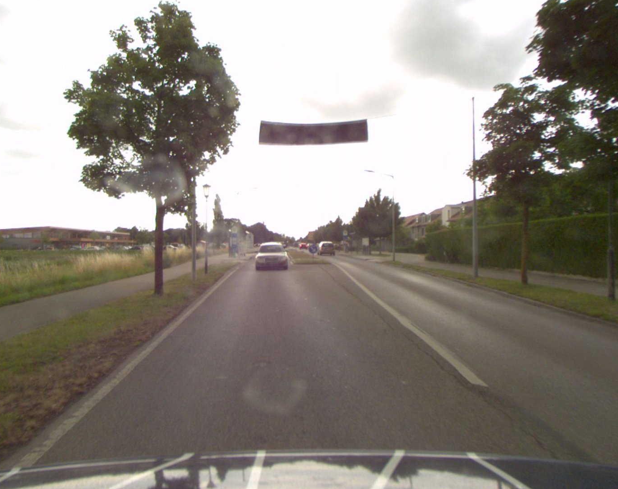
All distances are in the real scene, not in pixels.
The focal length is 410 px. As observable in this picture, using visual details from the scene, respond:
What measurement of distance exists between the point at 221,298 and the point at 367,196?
3577 centimetres

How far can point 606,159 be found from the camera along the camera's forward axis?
26.2ft

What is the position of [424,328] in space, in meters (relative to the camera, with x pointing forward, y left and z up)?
(7.75, -2.01, -1.53)

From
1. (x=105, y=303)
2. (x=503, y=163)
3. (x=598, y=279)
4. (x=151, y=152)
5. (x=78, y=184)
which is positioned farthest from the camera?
(x=598, y=279)

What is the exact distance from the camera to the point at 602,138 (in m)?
8.06

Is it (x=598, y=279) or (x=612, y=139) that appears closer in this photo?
(x=612, y=139)

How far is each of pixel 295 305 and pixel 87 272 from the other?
11.1 m

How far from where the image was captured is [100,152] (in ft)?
29.9

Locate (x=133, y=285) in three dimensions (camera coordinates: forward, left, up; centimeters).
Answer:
(1594, 729, -168)

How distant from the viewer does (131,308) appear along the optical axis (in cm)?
973

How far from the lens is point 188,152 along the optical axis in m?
10.3

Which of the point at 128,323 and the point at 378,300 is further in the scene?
the point at 378,300

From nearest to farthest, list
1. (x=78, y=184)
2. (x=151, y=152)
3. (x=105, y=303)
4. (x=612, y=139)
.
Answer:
(x=612, y=139), (x=151, y=152), (x=78, y=184), (x=105, y=303)

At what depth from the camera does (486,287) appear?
13.9m

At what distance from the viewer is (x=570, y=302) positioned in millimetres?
10914

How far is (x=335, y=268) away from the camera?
23.8 metres

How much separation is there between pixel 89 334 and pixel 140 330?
0.91 m

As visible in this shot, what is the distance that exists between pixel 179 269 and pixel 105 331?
1917 centimetres

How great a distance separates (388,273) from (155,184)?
12898 mm

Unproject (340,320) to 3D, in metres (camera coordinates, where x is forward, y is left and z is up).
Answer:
(8.47, -0.57, -1.56)

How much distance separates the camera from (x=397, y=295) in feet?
40.5

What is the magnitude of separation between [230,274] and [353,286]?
311 inches

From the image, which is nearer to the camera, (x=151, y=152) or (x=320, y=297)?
(x=151, y=152)
